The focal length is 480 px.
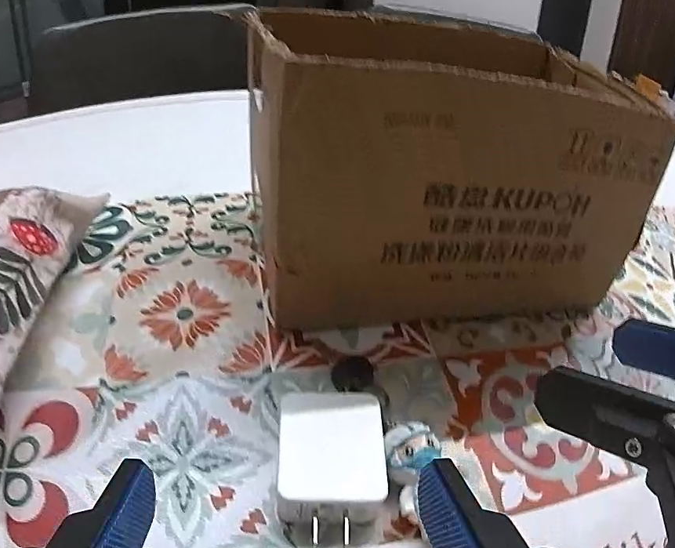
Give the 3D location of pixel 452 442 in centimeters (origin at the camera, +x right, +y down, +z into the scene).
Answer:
(5.7, 8.0, 21.9)

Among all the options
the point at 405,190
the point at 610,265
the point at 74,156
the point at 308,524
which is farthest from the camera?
the point at 74,156

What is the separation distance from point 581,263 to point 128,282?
0.932 feet

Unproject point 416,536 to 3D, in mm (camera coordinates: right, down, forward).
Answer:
(36, 109, 179)

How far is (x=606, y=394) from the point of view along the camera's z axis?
11.2cm

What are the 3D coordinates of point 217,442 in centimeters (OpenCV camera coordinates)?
(-5.5, 7.7, 20.6)

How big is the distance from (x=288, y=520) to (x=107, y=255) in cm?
22.7

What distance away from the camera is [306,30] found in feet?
0.947

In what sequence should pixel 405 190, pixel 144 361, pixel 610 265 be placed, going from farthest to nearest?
pixel 610 265, pixel 144 361, pixel 405 190

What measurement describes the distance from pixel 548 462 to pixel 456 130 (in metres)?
0.164

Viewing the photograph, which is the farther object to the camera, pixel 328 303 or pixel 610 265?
pixel 610 265

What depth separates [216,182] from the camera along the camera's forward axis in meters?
0.399

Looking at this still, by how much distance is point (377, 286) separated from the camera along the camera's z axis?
9.90 inches

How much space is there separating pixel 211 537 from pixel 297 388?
0.288 feet

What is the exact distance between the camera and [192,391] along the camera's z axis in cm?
22.7

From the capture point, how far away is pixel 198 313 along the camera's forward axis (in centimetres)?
27.2

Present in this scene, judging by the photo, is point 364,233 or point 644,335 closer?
point 644,335

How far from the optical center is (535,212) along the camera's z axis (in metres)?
0.238

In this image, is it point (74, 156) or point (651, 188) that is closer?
point (651, 188)

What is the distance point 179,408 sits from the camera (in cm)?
21.8

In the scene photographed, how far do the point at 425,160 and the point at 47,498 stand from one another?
0.227 metres

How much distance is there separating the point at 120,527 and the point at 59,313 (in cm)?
22.4

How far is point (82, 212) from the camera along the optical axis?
0.980 feet
